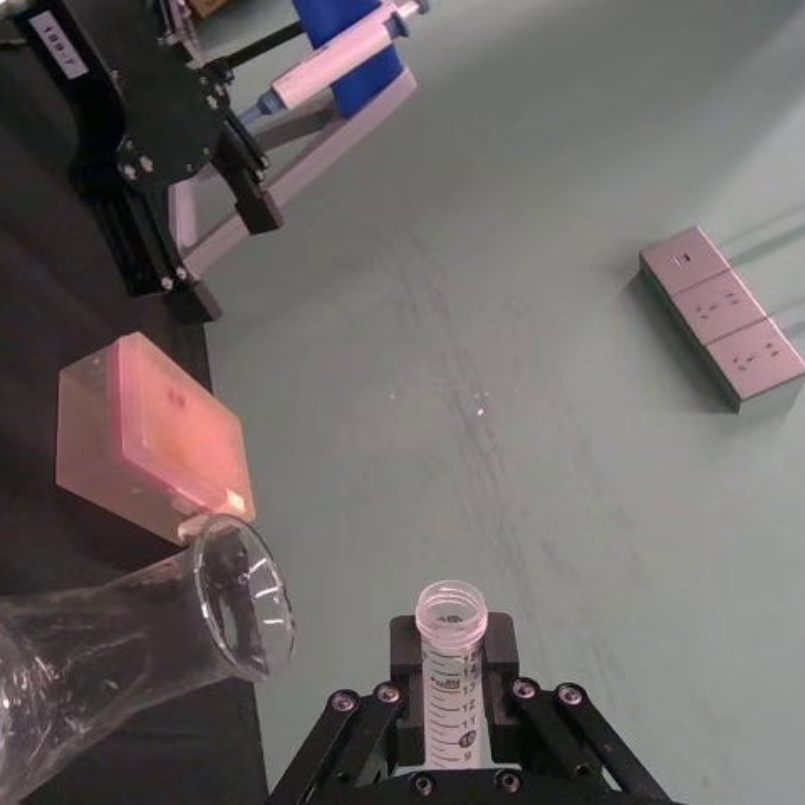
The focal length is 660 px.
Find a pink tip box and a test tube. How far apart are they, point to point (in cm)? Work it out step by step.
Pink tip box: pixel (150, 445), depth ~ 34.9 cm
Test tube: pixel (451, 611), depth ~ 15.4 cm
Gap in the image plane ~ 15.3 cm
Depth gap = 34.9 - 15.4 = 19.5 cm
Total distance = sqrt(gap in the image plane**2 + depth gap**2) = sqrt(15.3**2 + 19.5**2) = 24.8 cm
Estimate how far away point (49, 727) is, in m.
0.16
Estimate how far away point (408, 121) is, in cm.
117.2
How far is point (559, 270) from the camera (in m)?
0.94
